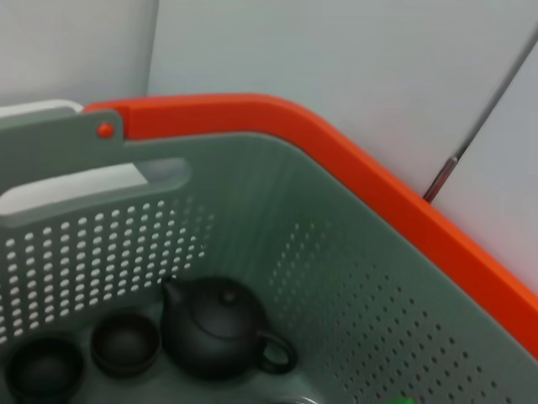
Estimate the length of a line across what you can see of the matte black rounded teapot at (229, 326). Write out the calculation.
Real span: about 7.0 cm
Opposite edges: (229, 279), (229, 377)
Apparent span = 377 - 279 = 98 px
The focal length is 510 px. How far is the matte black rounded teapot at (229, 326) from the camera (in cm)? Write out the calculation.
Distance = focal length * real span / apparent span = 510 * 7.0 / 98 = 36.4 cm
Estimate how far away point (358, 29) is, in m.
0.332
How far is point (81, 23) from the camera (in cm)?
54.7
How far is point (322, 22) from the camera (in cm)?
35.7
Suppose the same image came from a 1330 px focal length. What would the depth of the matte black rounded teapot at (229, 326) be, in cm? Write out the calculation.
Distance = focal length * real span / apparent span = 1330 * 7.0 / 98 = 95.0 cm
